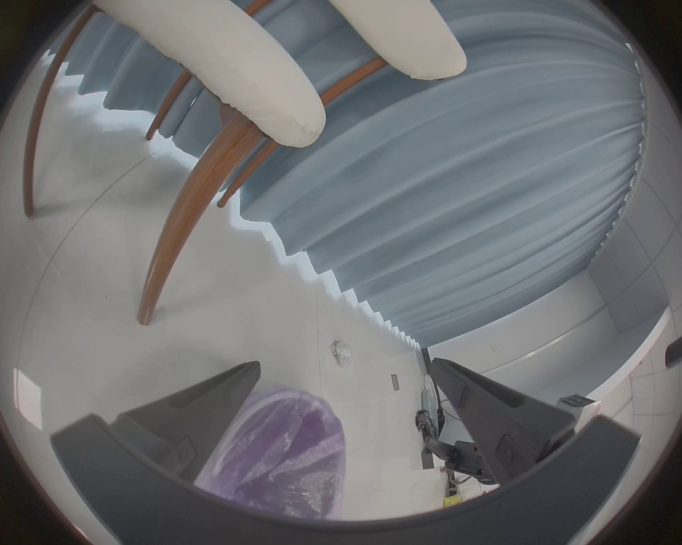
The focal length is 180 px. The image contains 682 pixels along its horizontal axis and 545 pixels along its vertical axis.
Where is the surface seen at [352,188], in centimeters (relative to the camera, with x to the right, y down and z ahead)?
(3.6, -26.9, 55.3)

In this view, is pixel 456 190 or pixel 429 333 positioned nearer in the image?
pixel 456 190

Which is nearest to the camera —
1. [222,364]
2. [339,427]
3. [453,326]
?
[339,427]

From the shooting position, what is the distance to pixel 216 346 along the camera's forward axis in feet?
1.193

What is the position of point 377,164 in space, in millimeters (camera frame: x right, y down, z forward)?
(111, -337, 510)

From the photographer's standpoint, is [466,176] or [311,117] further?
[466,176]

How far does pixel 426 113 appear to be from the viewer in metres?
0.383

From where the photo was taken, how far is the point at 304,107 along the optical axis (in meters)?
0.095

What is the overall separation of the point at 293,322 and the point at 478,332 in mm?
2610

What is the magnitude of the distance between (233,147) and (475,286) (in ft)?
4.765

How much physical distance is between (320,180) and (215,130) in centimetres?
38.2

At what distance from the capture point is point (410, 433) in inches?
40.68

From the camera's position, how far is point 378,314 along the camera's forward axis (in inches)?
56.54

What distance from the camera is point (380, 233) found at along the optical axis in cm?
68.1

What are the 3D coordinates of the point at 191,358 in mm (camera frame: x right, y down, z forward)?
(-316, 181, 301)

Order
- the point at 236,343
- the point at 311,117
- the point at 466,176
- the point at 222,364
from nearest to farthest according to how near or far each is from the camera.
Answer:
the point at 311,117 → the point at 222,364 → the point at 236,343 → the point at 466,176

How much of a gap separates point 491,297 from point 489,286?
269 mm

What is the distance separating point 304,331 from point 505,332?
271.2 cm

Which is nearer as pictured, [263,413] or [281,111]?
[281,111]

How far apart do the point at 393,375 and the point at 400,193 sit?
119.4cm

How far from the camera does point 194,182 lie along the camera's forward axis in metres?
0.108

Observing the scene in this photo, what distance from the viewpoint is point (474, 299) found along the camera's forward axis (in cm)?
130.3

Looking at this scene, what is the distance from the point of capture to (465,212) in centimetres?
67.2
